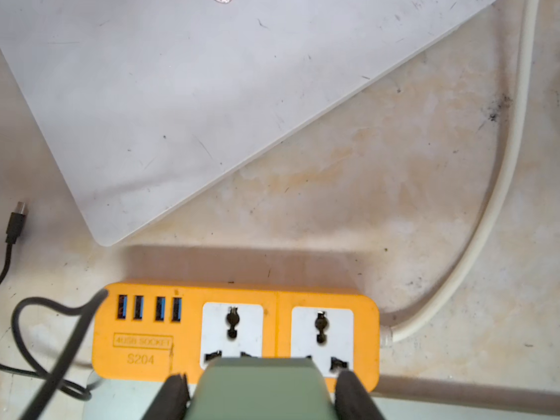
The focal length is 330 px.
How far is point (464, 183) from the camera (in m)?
0.221
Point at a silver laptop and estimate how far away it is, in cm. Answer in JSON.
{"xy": [183, 38], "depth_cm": 22.6}
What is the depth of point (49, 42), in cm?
23.1
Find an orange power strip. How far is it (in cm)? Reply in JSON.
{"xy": [166, 328], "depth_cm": 18.7}
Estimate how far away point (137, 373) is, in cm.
18.5
